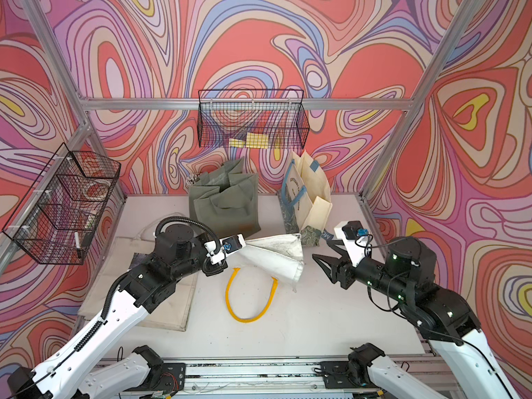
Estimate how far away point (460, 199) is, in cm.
74.1
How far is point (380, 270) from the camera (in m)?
0.516
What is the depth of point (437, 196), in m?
0.821
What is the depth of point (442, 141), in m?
0.807
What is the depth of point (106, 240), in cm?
111.5
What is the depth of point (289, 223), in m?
1.101
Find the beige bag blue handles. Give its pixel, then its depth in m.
(305, 202), 0.921 m
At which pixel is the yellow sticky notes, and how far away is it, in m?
(257, 140), 0.936 m
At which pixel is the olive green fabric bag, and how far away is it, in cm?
(223, 197), 84.3 cm
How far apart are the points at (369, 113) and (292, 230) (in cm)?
53.5
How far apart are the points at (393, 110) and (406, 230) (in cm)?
45.8
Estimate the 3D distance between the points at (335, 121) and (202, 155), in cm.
55.5
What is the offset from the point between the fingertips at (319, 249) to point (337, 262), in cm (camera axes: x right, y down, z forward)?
0.7, 1.7, -8.7
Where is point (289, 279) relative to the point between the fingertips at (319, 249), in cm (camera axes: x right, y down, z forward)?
-6.6, 8.5, 4.4
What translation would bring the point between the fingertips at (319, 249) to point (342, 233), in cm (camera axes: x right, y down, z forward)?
0.9, -4.6, -10.8
